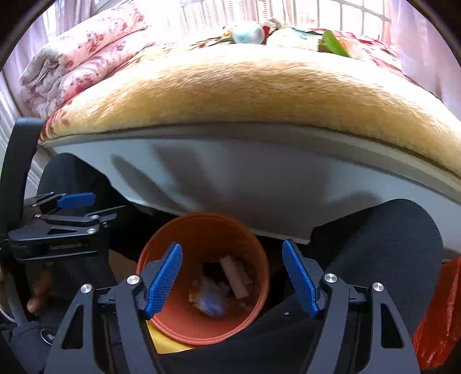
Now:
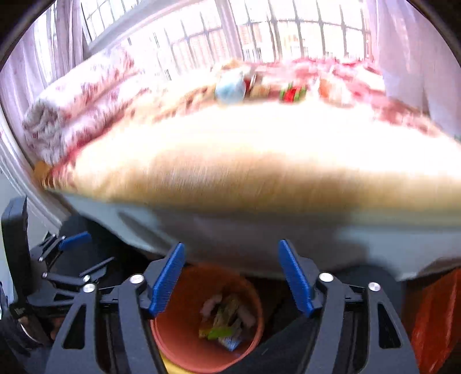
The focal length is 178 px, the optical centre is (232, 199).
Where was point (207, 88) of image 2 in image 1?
[220, 36]
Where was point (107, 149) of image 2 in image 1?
[109, 81]
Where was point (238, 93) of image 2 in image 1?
[256, 37]
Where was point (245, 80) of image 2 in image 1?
[265, 27]
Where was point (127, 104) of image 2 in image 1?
[132, 56]
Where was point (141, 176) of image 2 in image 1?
[147, 86]
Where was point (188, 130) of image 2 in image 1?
[206, 49]
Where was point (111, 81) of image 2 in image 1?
[117, 34]
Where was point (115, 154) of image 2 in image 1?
[117, 81]
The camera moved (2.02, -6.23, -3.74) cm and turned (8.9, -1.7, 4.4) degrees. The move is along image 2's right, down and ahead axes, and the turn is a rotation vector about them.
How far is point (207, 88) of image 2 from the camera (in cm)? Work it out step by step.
Match in image 1: (220, 36)
Lens distortion: too large to triangulate
Estimated depth ≈ 42.8 cm
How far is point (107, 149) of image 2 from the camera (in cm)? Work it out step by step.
Match in image 1: (109, 81)
Lens distortion: too large to triangulate
Estimated depth ≈ 28.7 cm
